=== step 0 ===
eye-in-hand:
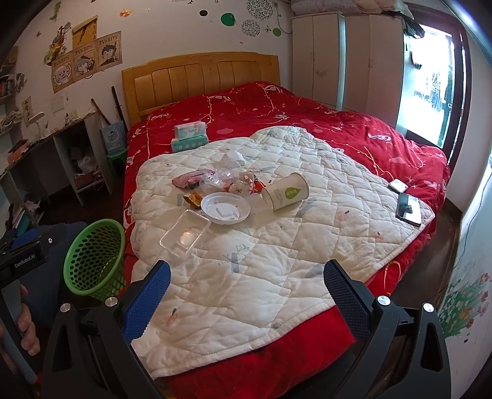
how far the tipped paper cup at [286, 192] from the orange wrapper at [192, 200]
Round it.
~0.19 m

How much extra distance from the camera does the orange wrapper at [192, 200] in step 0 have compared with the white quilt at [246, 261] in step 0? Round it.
~0.08 m

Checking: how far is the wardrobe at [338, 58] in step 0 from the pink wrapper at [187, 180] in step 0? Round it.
~2.15 m

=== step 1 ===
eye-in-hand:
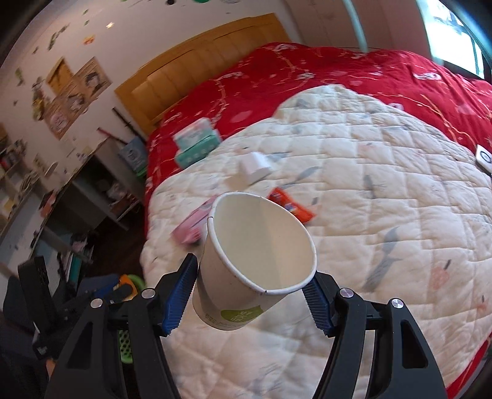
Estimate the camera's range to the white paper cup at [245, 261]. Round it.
~0.10 m

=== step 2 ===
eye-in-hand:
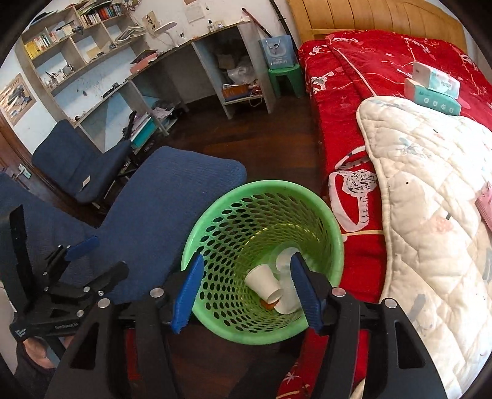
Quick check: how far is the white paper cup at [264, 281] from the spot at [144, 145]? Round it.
~1.77 m

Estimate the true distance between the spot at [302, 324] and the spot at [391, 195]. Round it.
~0.19 m

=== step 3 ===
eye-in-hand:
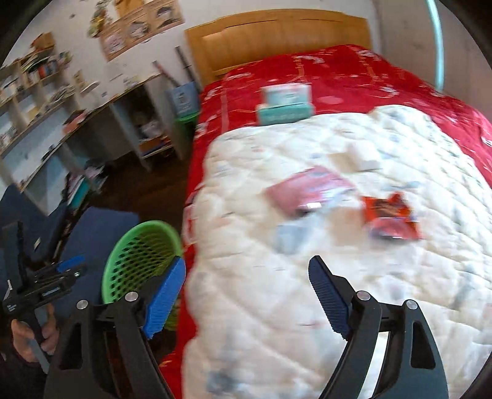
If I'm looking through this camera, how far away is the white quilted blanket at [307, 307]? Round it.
~0.17 m

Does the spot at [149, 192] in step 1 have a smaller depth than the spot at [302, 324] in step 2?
no

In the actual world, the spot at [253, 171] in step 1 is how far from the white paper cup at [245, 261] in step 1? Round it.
~0.28 m

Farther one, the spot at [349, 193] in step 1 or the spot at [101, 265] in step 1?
the spot at [101, 265] in step 1

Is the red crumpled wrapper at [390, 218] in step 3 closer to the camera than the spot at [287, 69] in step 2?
yes

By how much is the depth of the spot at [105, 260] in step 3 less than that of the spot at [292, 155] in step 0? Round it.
0.23 m

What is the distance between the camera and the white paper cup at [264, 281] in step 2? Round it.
~0.41 m

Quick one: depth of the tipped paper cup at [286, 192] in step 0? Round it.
~0.37 m

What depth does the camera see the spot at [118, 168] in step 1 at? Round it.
~1.35 m

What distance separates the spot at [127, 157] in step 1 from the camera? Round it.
~1.48 m

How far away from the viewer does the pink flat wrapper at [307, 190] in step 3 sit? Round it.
~0.24 m

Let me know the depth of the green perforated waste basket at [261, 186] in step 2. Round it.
~0.34 m

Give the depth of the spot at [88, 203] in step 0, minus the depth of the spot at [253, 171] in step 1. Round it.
0.98 m

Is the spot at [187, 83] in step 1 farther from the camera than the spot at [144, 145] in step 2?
no

